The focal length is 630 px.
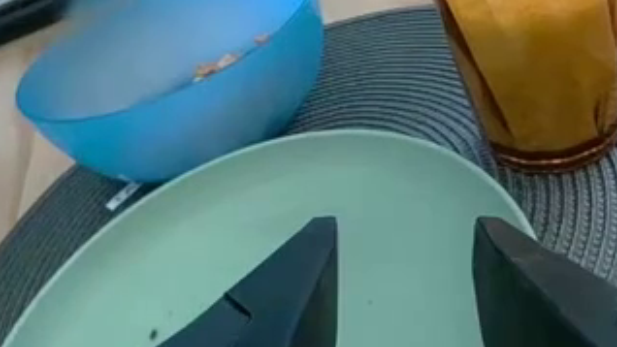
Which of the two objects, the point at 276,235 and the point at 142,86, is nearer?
the point at 276,235

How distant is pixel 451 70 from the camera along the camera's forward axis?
1.134 feet

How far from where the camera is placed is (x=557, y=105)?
0.231 m

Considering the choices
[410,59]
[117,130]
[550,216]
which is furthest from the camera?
[410,59]

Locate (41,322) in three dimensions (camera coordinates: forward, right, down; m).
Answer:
(0.247, -0.099, 0.056)

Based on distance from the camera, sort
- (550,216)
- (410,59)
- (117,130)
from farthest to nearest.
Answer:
(410,59)
(117,130)
(550,216)

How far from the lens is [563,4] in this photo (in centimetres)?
20.5

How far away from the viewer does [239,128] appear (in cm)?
30.2

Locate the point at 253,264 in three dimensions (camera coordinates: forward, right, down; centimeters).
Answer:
(26.7, -2.2, 3.8)

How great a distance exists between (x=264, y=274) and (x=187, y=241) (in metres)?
0.199

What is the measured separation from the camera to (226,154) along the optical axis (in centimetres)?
30.7

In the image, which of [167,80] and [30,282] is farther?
[167,80]

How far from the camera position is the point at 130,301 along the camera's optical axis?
0.264m

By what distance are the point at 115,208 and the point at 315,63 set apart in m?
0.131

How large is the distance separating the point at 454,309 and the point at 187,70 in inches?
10.62

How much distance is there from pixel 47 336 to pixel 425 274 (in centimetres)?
14.3

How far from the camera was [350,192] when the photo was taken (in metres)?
0.265

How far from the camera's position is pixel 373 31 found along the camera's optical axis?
40.9 cm

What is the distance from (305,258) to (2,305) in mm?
272

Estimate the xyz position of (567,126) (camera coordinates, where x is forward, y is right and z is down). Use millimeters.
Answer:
(237, 100, -18)

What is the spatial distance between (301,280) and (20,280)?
28.3cm

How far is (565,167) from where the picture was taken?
25.0 centimetres
